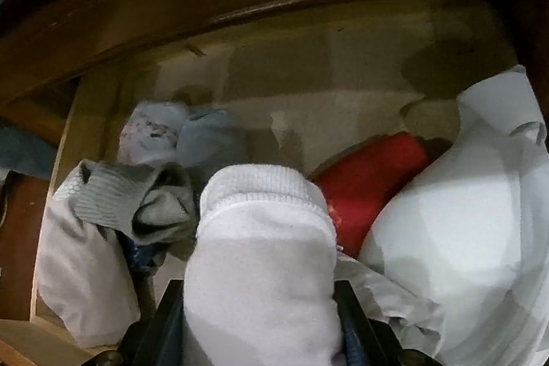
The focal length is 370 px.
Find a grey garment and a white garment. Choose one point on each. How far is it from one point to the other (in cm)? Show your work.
Grey garment: pixel (140, 201), depth ≈ 21.2 cm
White garment: pixel (262, 357), depth ≈ 9.6 cm
Offset in the image plane ≈ 8.5 cm
Depth offset = 21.2 - 9.6 = 11.6 cm
Straight-line distance = sqrt(offset in the image plane^2 + depth offset^2) = sqrt(8.5^2 + 11.6^2) = 14.4 cm
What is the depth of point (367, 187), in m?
0.204
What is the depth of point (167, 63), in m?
0.368
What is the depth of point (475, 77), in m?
0.234
